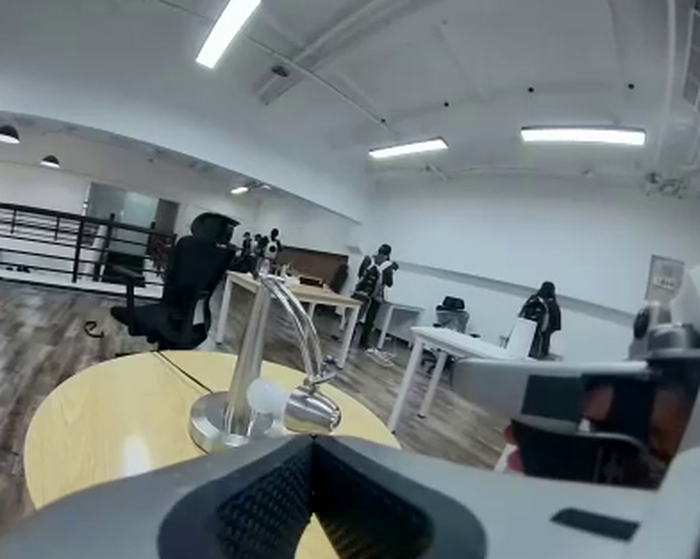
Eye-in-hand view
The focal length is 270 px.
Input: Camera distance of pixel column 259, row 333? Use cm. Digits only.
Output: 35
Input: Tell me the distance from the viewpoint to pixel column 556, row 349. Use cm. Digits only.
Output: 312
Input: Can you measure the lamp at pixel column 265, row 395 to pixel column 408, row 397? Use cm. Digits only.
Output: 250
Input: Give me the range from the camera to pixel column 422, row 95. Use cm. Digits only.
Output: 314
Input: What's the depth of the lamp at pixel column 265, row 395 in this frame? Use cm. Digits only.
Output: 31
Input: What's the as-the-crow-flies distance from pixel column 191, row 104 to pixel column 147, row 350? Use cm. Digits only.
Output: 349
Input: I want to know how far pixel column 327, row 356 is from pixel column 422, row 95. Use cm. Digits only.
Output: 346
